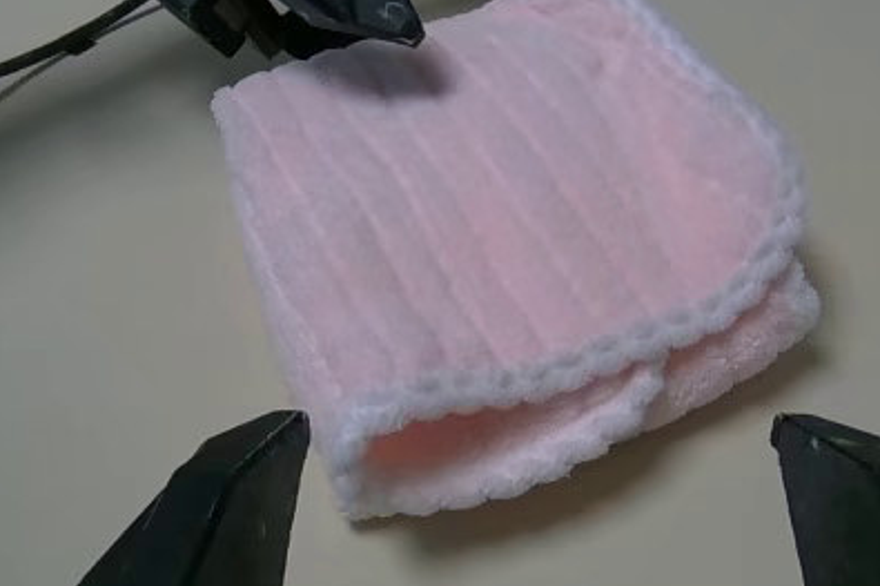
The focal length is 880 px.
[request] What's the actual width across the pink terry towel at <524, 226>?
A) 0.033 metres
B) 0.140 metres
C) 0.068 metres
D) 0.016 metres
[reply] B
[request] In this picture, how far from the camera is the pink terry towel at <524, 226>?
A) 2.029 metres
B) 0.227 metres
C) 0.470 metres
D) 0.977 metres
[reply] B
